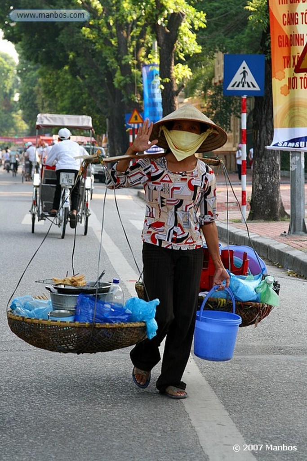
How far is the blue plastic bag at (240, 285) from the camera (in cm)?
957.0
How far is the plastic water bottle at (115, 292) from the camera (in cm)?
896.8
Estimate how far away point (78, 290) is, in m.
8.734
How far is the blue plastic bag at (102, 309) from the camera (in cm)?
831.9
